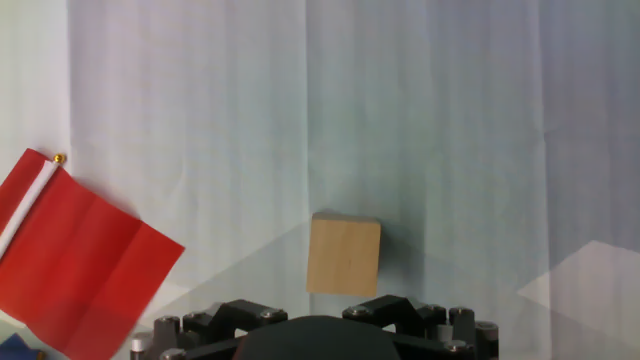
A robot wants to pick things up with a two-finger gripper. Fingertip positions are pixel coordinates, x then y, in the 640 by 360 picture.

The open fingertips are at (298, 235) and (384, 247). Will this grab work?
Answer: Yes

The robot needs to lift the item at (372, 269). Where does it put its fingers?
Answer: [[296, 248], [386, 255]]

